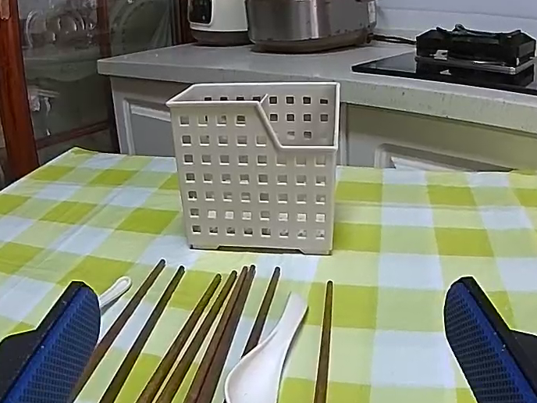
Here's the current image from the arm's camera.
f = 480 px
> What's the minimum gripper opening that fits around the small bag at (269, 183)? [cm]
I can't see the small bag here.
